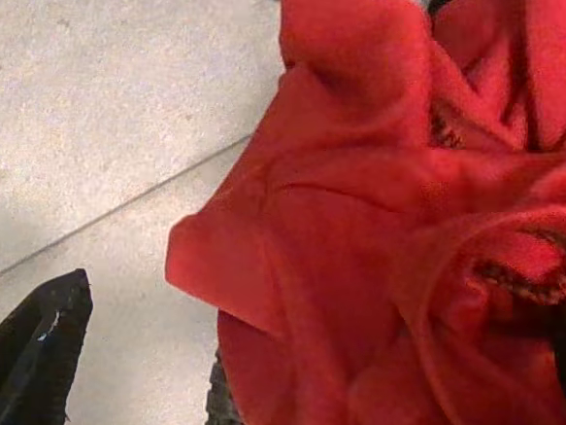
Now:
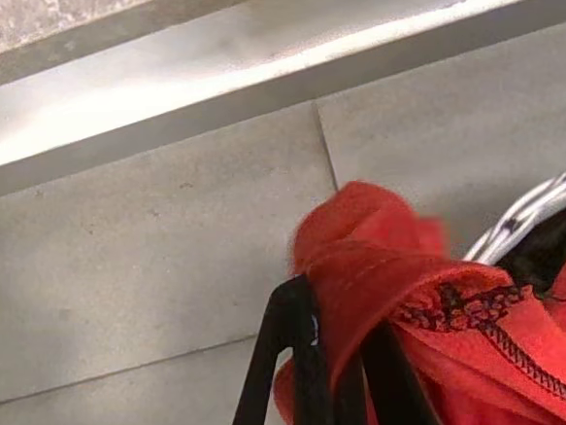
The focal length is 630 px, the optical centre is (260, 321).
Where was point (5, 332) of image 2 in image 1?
out of view
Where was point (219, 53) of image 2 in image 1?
out of view
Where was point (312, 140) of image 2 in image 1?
out of view
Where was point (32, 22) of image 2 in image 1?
out of view
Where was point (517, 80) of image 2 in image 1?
out of view
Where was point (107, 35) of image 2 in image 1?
out of view
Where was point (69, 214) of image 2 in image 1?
out of view
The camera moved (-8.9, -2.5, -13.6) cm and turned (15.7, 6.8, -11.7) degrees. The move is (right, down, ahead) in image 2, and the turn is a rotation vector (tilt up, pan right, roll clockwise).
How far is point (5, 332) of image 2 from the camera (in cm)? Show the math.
In image 1: out of view, so can't triangulate
Depth by eye ≈ 80.3 cm
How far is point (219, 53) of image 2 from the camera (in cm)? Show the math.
In image 1: out of view, so can't triangulate
Depth by eye ≈ 68.6 cm
